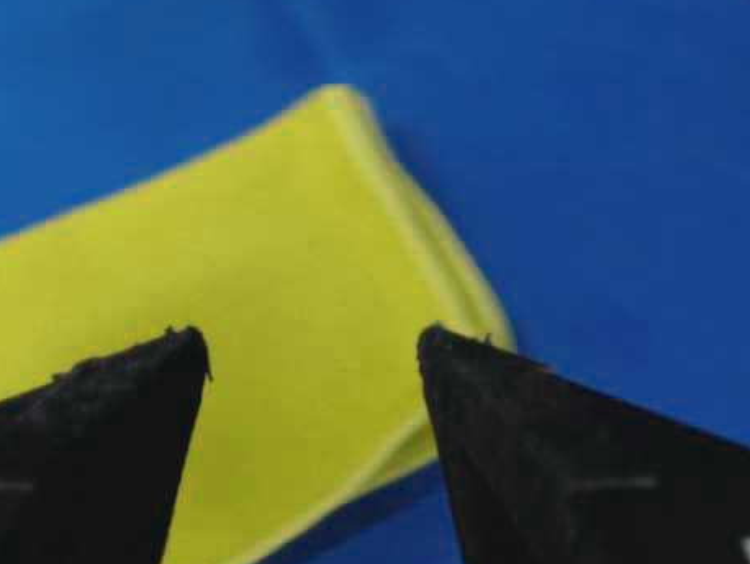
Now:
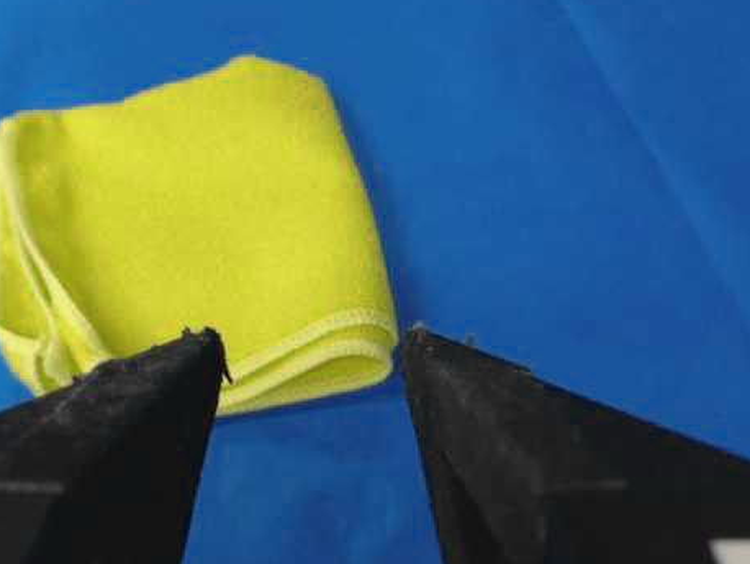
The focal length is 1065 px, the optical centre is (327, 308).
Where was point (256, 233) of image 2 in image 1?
hidden
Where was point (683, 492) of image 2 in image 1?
on the gripper
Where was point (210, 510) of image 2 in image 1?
out of view
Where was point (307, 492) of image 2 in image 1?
out of view
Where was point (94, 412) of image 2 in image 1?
on the gripper
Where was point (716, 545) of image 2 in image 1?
on the gripper
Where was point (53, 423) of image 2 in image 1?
on the gripper
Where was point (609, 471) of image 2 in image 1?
on the gripper
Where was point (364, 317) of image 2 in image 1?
hidden
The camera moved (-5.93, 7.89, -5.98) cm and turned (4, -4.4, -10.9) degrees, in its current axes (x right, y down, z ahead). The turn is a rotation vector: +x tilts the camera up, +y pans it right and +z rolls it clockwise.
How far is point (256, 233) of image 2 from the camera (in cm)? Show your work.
Match in image 1: hidden, so can't triangulate
Depth by eye ~ 39.9 cm
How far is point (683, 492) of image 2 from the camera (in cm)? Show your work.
Match in image 1: it moves with the camera, so can't triangulate
Depth by eye ~ 8.8 cm
